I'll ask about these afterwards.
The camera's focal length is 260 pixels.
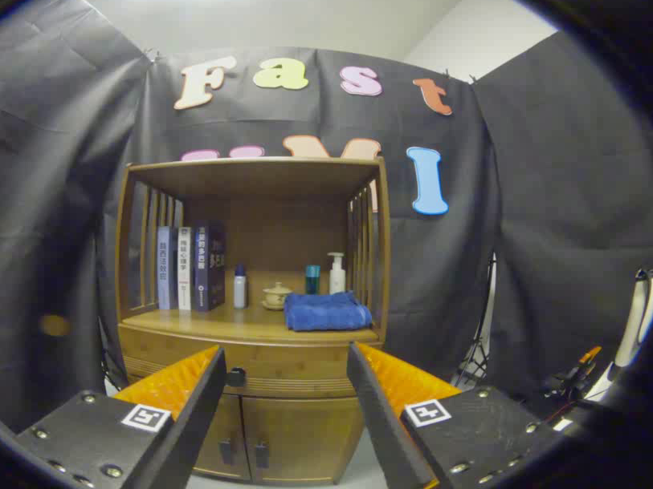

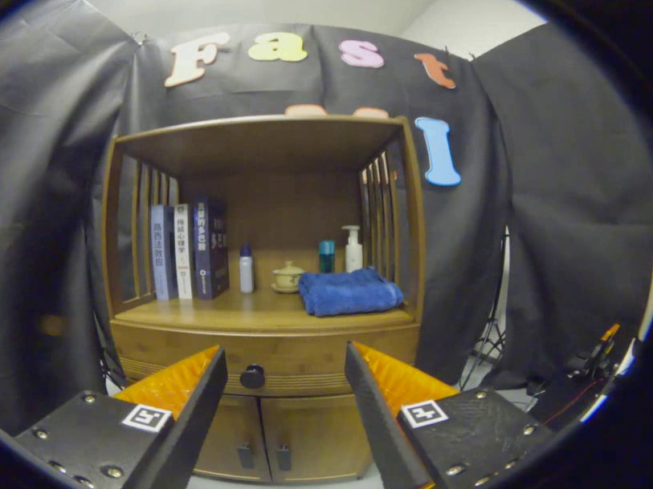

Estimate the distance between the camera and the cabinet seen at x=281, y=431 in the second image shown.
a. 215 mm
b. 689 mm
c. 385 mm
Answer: c
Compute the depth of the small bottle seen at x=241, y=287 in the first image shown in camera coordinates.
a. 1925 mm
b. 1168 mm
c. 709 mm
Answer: c
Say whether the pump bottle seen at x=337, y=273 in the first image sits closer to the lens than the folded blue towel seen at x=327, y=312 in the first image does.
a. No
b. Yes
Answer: a
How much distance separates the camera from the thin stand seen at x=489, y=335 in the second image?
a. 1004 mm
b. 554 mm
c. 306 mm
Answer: a
